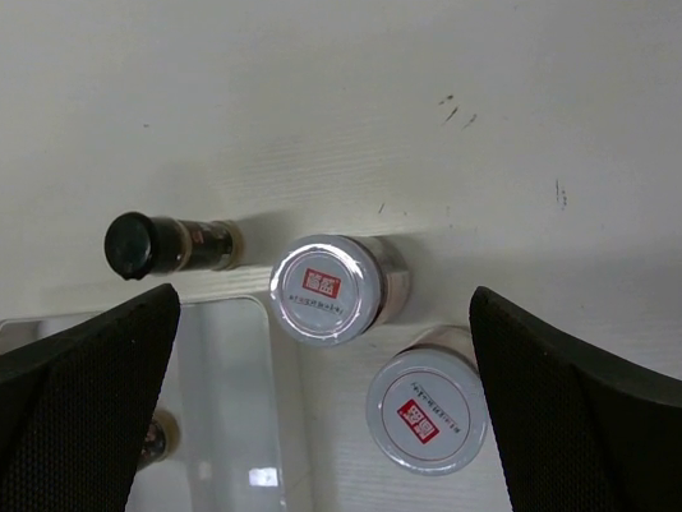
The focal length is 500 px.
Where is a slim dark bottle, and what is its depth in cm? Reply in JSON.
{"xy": [144, 245], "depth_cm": 29.6}
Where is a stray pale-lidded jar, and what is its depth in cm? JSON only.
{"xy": [337, 286], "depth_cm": 26.6}
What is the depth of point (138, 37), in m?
0.43
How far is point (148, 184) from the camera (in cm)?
42.5
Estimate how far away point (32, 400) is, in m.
0.08
